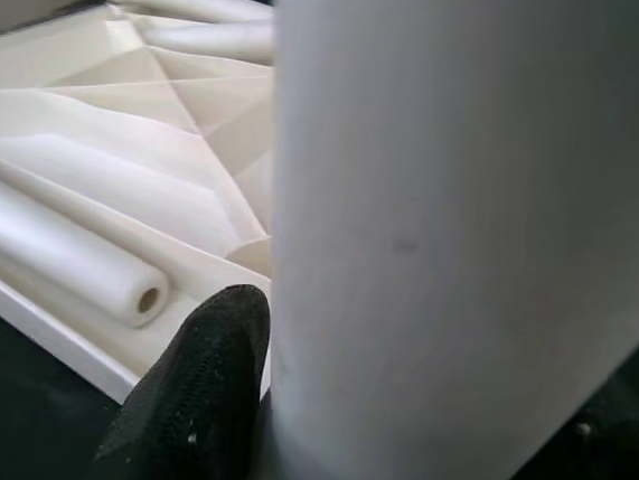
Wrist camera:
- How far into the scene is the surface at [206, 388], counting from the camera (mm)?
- 61 millimeters
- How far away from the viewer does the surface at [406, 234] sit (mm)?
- 51 millimeters
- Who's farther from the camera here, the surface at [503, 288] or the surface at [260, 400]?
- the surface at [260, 400]
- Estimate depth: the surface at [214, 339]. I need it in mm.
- 68 millimeters
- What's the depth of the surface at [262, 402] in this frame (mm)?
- 71 millimeters
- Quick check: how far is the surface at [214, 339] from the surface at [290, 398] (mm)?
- 15 millimeters
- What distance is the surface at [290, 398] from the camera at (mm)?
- 62 millimeters
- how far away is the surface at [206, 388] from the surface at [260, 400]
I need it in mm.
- 14 millimeters
